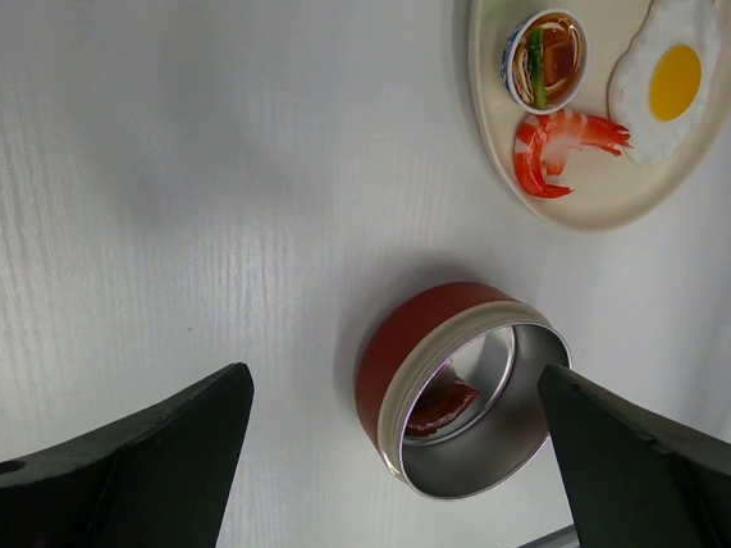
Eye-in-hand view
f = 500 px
the fried egg horizontal side vs hand:
right
Euclidean distance to the small bowl located at (507, 58) from fingertips:
15.0 cm
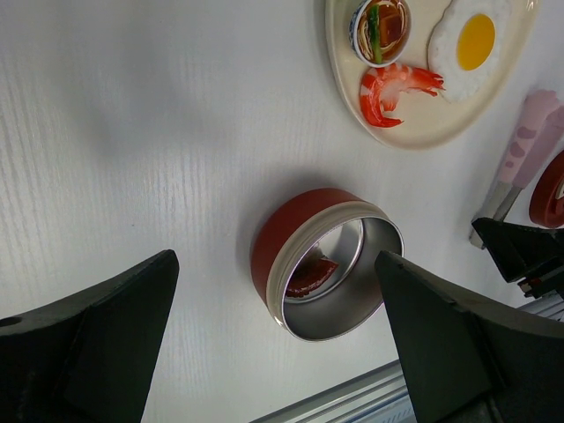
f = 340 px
the red-and-white shrimp horizontal side vs hand:
right
Euclidean distance to the small painted bowl located at (357, 19) from fingertips:
15.1 cm
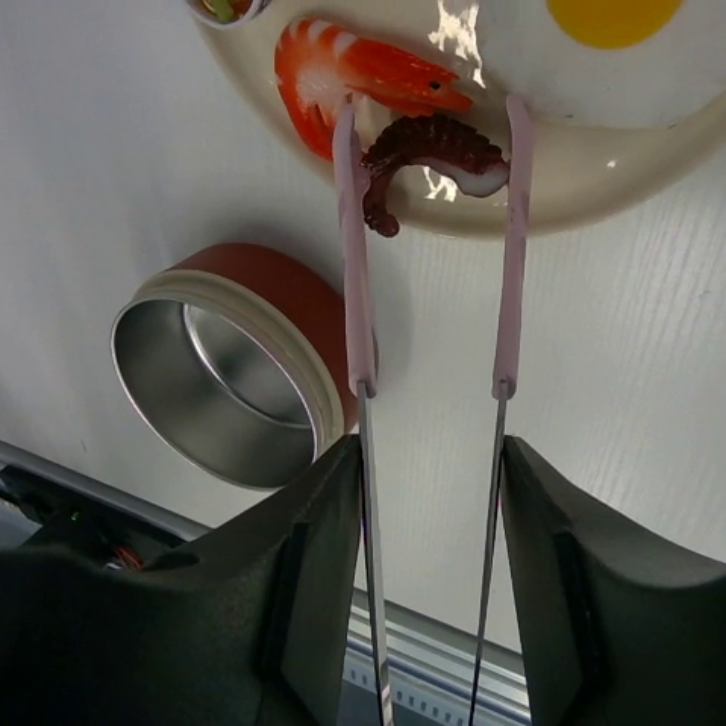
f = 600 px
the pale plate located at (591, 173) horizontal side vs hand:
right
Euclidean distance to the food located at (638, 64) from fingertips:
12.2 cm
